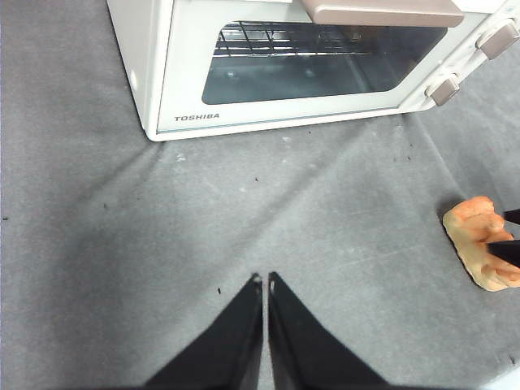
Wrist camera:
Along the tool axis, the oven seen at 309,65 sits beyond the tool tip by 37cm.
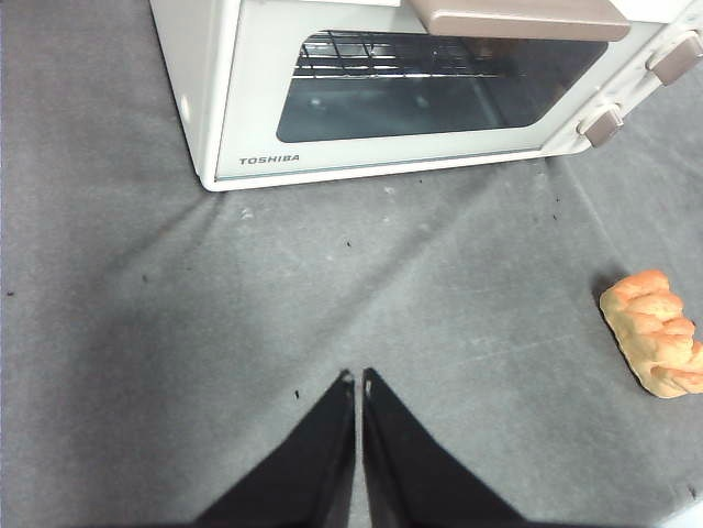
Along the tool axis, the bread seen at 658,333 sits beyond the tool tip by 24cm.
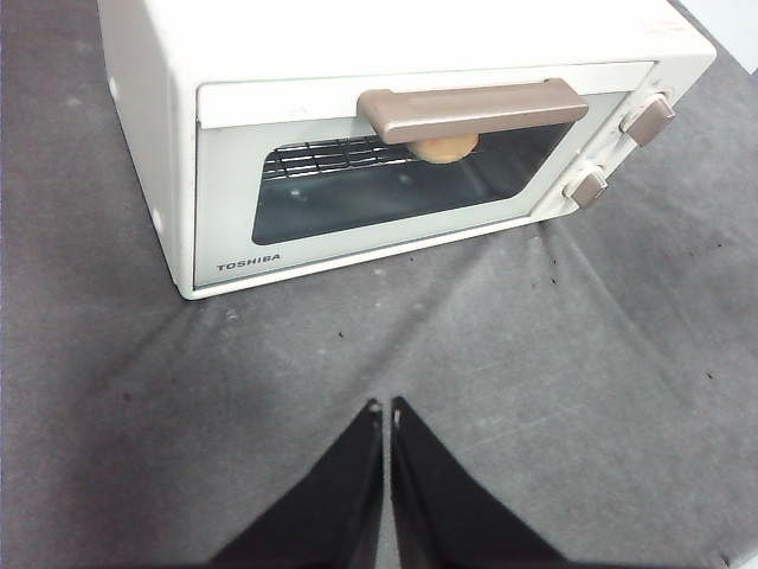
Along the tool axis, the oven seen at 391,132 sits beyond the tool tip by 14cm.
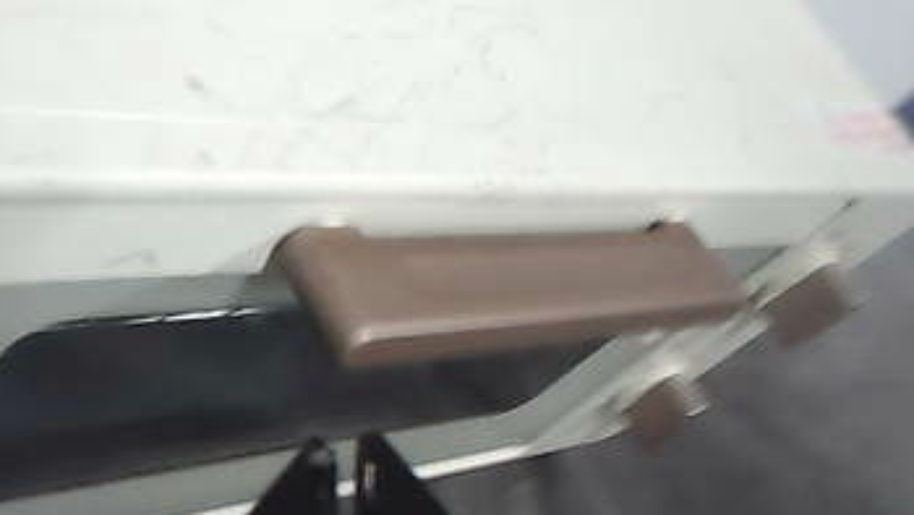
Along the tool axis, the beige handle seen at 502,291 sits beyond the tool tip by 11cm.
